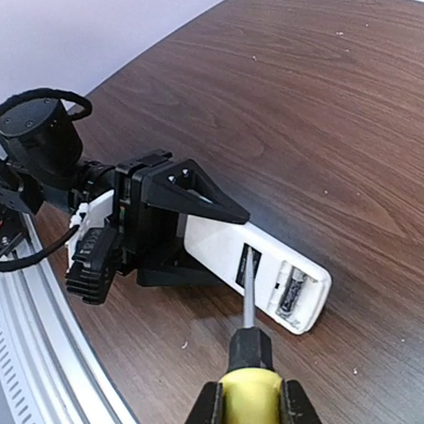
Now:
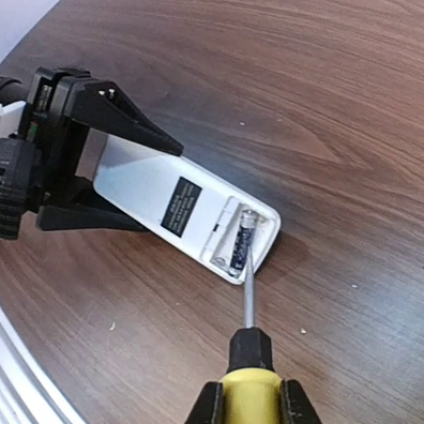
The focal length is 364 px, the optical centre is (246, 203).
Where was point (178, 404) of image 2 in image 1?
hidden
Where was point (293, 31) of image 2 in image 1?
[377, 116]
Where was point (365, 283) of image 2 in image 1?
[412, 339]
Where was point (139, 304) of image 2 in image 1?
[214, 330]
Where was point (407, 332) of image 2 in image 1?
out of view
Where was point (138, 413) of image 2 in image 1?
hidden
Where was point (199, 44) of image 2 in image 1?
[293, 113]
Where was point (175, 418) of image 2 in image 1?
out of view
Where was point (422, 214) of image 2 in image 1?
out of view
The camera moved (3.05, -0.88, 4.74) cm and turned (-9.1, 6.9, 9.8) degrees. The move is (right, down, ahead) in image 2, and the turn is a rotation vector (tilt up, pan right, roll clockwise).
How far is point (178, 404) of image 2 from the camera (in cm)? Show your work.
Same point in image 1: hidden, so can't triangulate
Depth by eye ≈ 21.5 cm
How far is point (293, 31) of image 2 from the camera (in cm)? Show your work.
Same point in image 1: (377, 116)
Lens distortion: too large to triangulate
Depth by eye ≈ 32.7 cm
